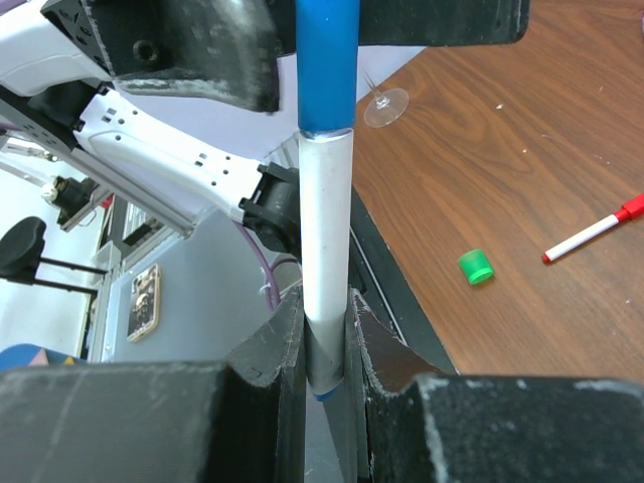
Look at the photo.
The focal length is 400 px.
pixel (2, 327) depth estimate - 208cm
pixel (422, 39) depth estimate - 9cm
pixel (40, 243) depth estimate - 175cm
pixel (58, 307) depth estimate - 245cm
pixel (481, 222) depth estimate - 44cm
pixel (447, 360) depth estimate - 39cm
